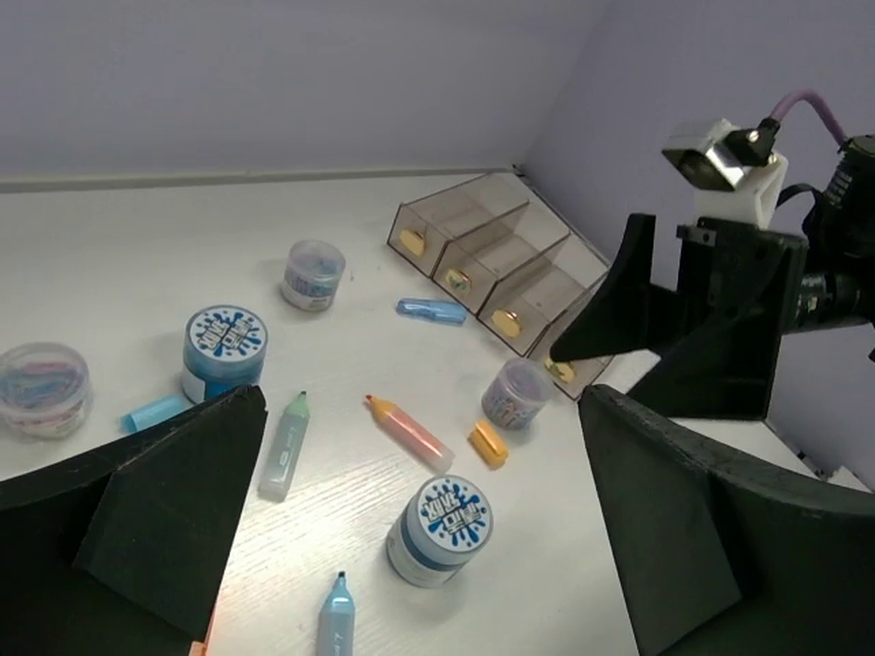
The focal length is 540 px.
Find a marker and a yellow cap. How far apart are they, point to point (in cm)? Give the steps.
Marker: pixel (338, 608), depth ≈ 37.2 cm
Yellow cap: pixel (487, 443), depth ≈ 52.2 cm
Gap in the image plane ≈ 14.5 cm
Depth gap = 52.2 - 37.2 = 15.0 cm
Straight-line distance = √(gap in the image plane² + depth gap²) = √(14.5² + 15.0²) = 20.9 cm
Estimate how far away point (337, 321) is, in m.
0.573
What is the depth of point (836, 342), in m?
0.703
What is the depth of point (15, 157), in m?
0.548
